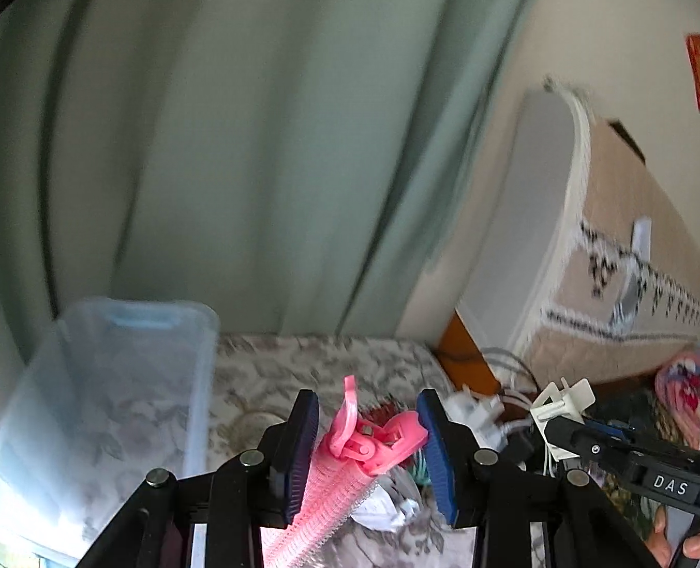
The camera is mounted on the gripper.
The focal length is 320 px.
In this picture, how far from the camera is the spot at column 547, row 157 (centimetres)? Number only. 38.5
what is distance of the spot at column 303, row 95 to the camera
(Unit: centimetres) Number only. 34.2
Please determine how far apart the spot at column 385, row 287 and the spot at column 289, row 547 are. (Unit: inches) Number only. 18.7
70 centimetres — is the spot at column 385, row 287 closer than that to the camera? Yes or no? Yes.
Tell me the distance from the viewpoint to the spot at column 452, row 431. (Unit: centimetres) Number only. 8.5
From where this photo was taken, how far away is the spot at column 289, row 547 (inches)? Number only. 3.6
